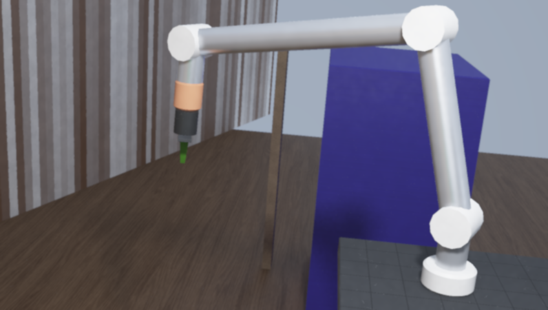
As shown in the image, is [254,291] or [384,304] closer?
[384,304]

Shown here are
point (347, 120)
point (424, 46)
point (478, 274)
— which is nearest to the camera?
point (424, 46)

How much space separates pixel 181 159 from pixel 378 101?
49.01 inches

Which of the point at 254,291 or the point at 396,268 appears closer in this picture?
the point at 396,268

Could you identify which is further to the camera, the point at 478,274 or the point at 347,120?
the point at 347,120

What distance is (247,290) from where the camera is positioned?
2.845m

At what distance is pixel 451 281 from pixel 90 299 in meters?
1.991

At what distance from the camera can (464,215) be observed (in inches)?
38.02

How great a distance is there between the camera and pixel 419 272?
3.527ft

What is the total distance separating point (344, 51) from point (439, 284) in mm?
1800

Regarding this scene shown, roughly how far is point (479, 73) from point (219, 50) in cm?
150.0

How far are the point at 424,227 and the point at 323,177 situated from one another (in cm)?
40.9

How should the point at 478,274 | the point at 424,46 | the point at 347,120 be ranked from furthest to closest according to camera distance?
the point at 347,120
the point at 478,274
the point at 424,46

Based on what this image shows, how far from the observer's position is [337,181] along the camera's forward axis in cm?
245.2

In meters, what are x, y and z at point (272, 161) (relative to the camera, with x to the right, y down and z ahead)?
(-0.007, 0.029, 2.899)

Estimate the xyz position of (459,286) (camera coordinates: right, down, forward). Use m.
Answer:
(0.272, 0.192, 0.994)

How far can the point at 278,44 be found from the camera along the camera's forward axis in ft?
3.550

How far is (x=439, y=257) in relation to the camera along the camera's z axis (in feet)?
3.324

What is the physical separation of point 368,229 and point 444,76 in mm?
1587

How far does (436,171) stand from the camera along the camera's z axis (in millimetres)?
988

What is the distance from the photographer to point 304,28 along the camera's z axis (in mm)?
1051

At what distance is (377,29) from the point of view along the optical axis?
98.7 cm

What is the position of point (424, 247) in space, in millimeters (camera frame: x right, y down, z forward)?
(261, 159, 1173)
